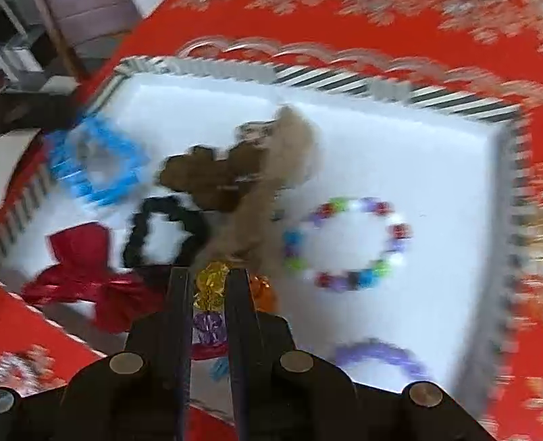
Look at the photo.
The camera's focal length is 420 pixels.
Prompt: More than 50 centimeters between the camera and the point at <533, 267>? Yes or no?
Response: no

